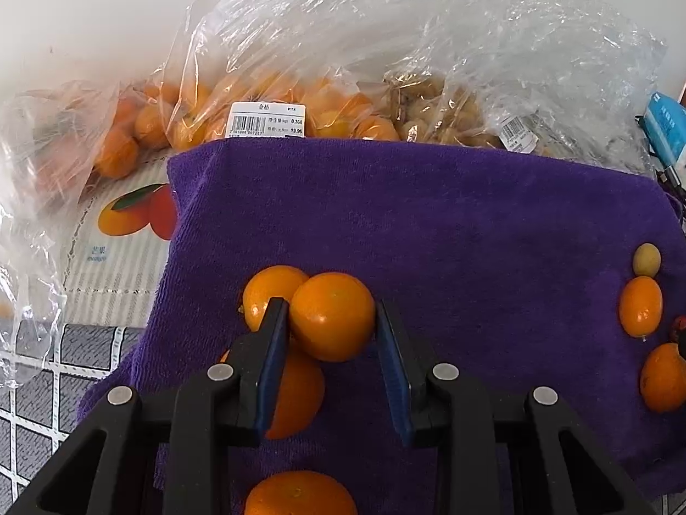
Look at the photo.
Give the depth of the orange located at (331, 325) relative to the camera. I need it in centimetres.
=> 9.9 centimetres
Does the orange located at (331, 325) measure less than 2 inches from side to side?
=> yes
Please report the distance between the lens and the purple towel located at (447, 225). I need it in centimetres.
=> 18.9 centimetres
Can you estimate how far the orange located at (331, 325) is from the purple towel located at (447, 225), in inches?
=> 4.5 inches
